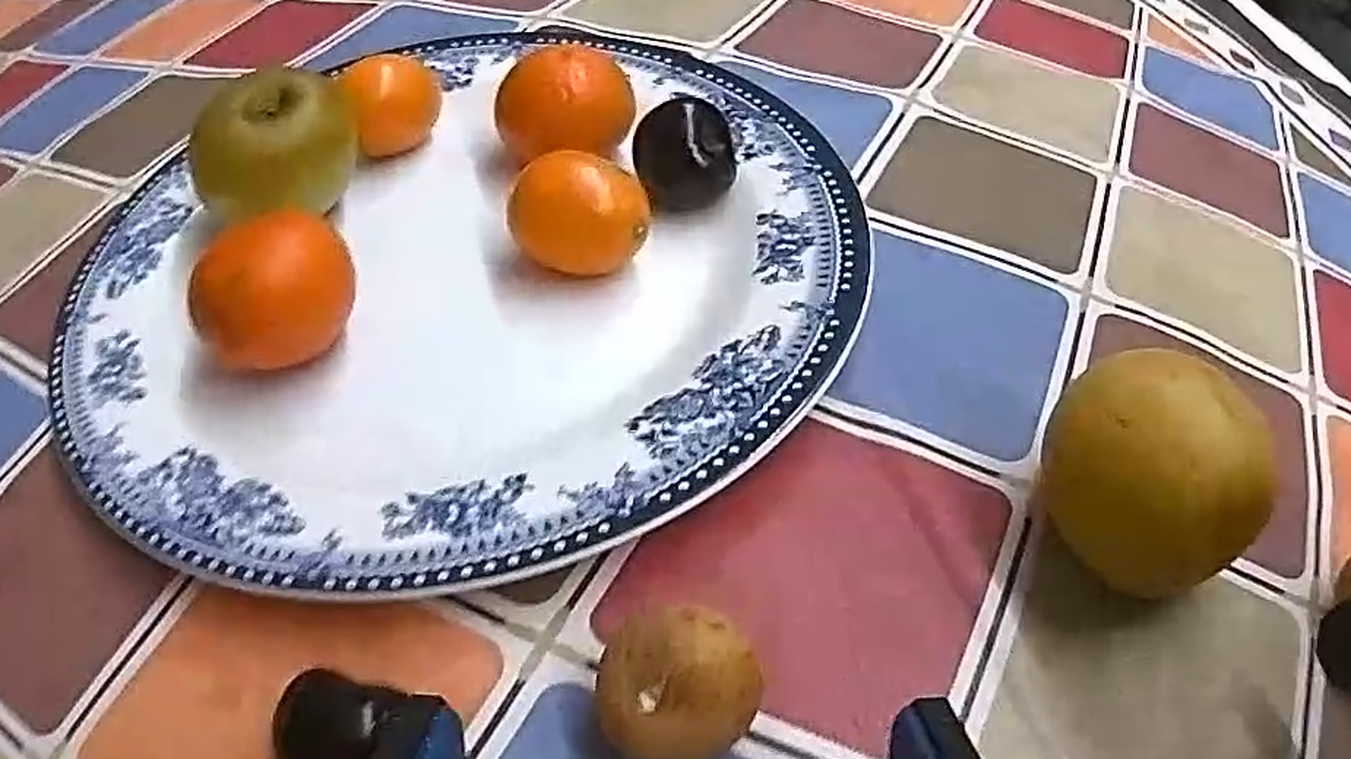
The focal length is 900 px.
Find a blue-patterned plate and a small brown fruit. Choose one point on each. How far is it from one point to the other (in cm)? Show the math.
Blue-patterned plate: at (453, 518), depth ≈ 16.5 cm
Small brown fruit: at (680, 686), depth ≈ 13.4 cm
Offset across the image ≈ 4.9 cm
Depth offset = 16.5 − 13.4 = 3.1 cm
Straight-line distance = √(offset across the image² + depth offset²) = √(4.9² + 3.1²) = 5.8 cm
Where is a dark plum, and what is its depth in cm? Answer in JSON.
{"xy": [325, 730], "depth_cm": 12.9}
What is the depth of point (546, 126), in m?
0.228
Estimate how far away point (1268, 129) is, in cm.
30.4
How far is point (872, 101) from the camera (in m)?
0.282
